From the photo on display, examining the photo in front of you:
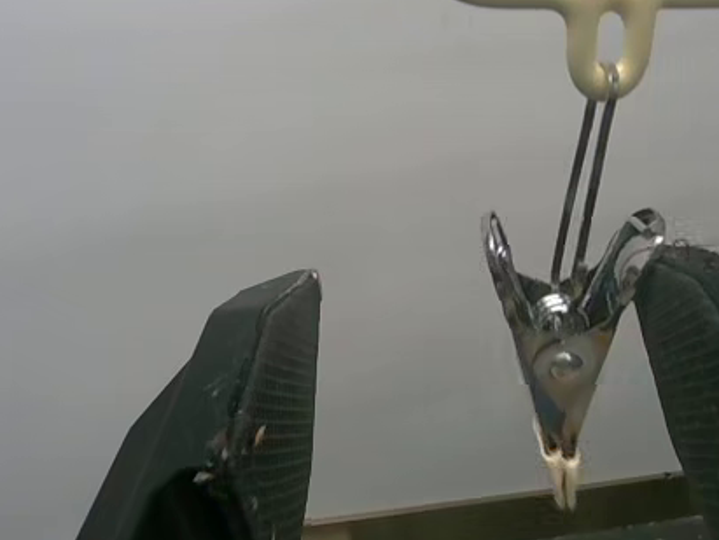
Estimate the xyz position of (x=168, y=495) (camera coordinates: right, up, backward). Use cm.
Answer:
(-1.7, -2.0, -6.6)

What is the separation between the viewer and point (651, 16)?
0.385 ft

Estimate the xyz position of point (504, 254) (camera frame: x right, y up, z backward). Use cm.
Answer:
(2.6, 0.3, -12.3)

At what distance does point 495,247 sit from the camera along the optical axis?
0.13m

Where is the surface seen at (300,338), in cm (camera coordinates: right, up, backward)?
(-0.7, -0.9, -9.4)

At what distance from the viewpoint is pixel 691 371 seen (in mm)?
80

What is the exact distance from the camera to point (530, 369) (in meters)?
0.12

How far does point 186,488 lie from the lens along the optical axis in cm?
6.6

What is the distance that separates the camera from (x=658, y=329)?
0.323 feet

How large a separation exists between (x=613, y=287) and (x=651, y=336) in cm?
1.0

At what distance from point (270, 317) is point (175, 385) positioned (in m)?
0.01

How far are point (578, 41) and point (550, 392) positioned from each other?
0.06m

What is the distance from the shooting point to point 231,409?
2.76 inches

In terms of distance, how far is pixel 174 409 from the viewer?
7.3 centimetres

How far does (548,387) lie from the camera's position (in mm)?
123
